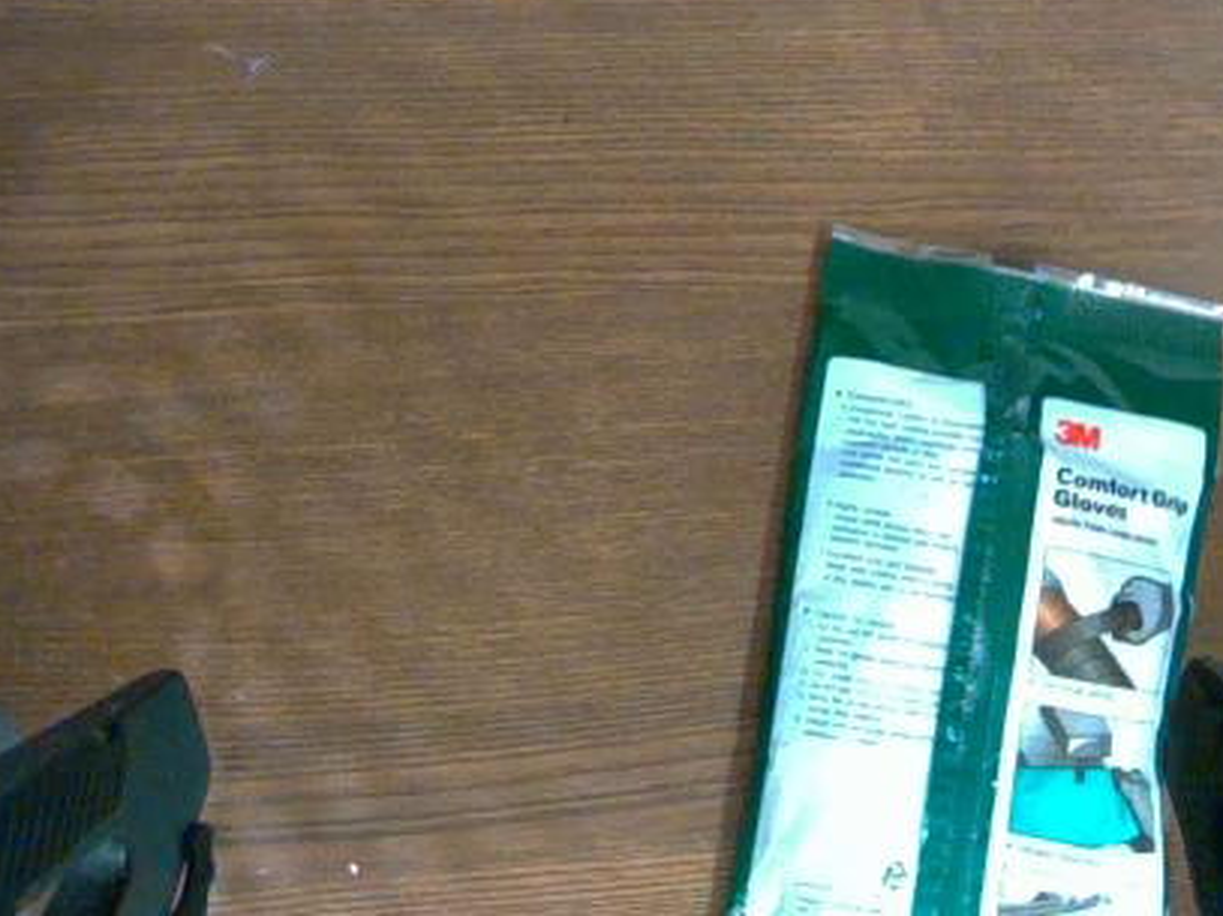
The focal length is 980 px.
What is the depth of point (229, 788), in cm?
29.2
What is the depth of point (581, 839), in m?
0.298
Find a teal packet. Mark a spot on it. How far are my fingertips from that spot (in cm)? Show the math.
Where the fingertips would meet: at (681, 722), depth ≈ 9.5 cm
Teal packet: at (1011, 400), depth ≈ 31.7 cm
Forward = object depth − fingertip depth = 31.7 − 9.5 = 22.2 cm
Right of the fingertips ≈ 10.5 cm
Down from the fingertips ≈ -2.6 cm
Total distance = √(forward² + right² + down²) = √(22.2² + 10.5² + (-2.6)²) = 24.7 cm
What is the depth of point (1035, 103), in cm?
34.6
